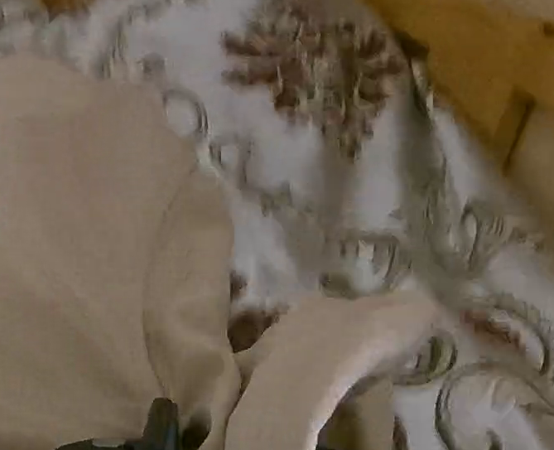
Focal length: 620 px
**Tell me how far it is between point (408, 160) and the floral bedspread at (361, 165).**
36 millimeters

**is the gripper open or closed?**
can't tell, only a bit of it is in view

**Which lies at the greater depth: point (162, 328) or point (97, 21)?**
point (97, 21)

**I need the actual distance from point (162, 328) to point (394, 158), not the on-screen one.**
321 millimeters

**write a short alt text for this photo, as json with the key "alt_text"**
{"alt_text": "a blurry close-up of plain beige cloth lying on patterned fabric, with a bit of a black gripper at the bottom edge"}

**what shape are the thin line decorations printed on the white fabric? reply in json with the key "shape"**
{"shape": "curly scrolls"}

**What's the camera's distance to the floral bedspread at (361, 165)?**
426 millimeters

